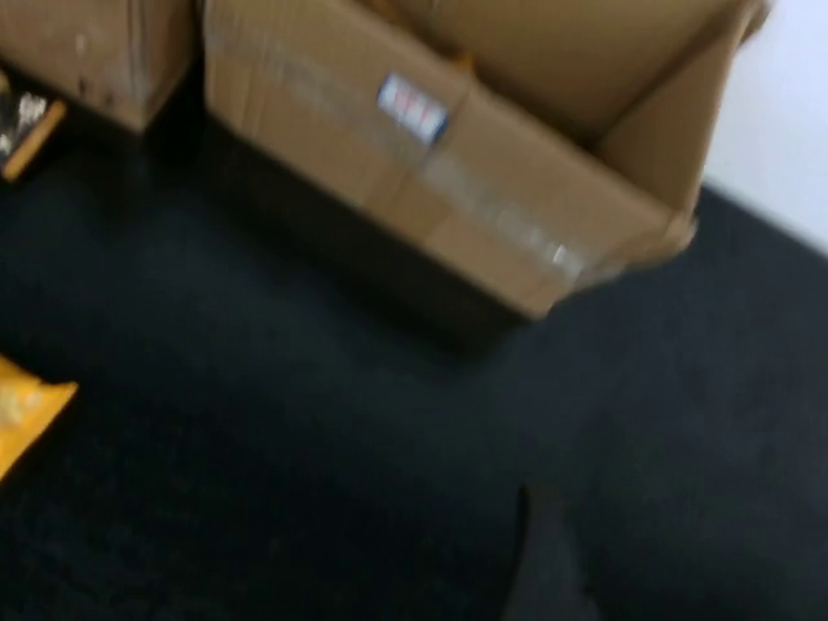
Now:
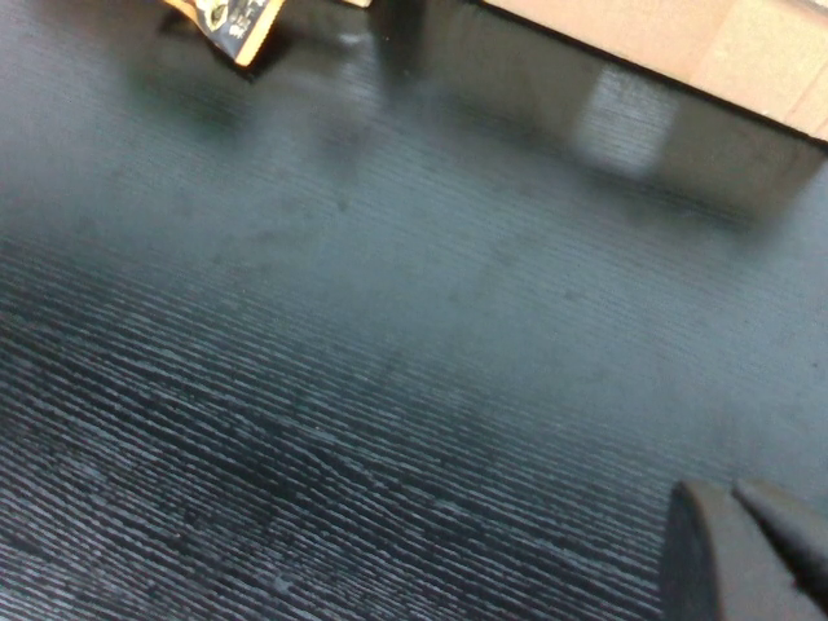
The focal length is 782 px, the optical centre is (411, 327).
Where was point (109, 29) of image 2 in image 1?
out of view
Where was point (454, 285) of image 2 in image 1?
[197, 415]
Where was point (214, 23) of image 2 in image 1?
out of view
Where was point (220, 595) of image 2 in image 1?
out of view
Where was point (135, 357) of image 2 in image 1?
out of view
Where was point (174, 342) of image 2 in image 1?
out of view
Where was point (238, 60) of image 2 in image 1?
[5, 173]
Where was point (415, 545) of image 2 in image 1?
out of view
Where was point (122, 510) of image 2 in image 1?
out of view
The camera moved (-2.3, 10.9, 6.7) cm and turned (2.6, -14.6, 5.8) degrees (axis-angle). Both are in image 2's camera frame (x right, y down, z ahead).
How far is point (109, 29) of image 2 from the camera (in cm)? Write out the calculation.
Same point in image 1: out of view, so can't triangulate
Estimated depth ~ 48.5 cm
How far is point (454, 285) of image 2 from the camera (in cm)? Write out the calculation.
Same point in image 1: (197, 415)
Lens distortion: small
Without the rotation = (197, 415) rotated by (-2.6, 14.6, -5.8) degrees = (412, 458)
Shift in y = 458 - 285 = 173 px
Pixels from centre = 458 - 327 = 131 px
Depth = (focal length * move down - pixels from centre * move ahead) / shift = (782 * 10.9 - 131 * 6.7) / 173 = (8523.8 - 877.7) / 173 = 7646.1 / 173 = 44.2 cm
